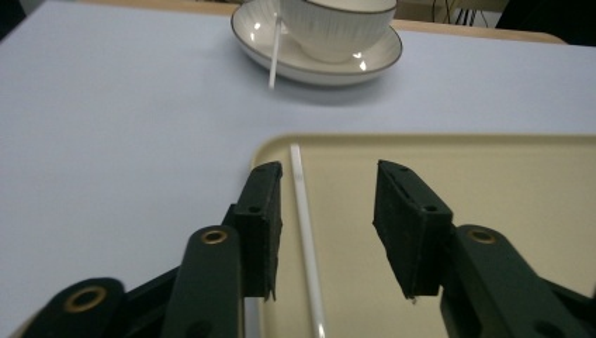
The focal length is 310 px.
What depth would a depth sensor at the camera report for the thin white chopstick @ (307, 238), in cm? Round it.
approximately 19 centimeters
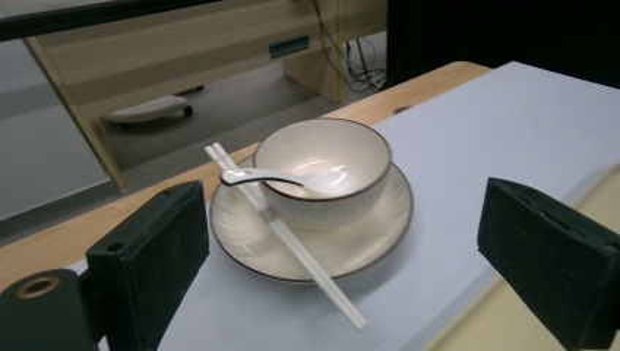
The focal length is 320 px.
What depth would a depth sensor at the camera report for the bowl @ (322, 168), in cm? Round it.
approximately 31 centimeters
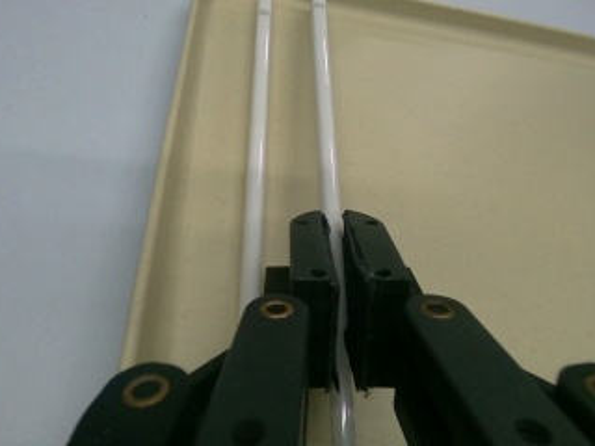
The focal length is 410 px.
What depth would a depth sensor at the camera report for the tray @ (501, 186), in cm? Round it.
approximately 17 centimeters
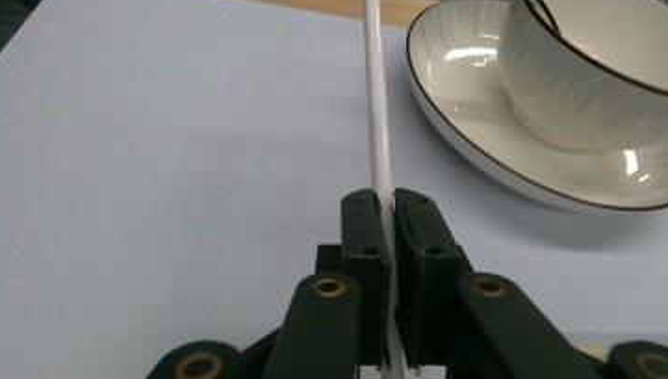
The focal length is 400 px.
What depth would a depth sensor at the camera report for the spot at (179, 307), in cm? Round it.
approximately 15 centimeters
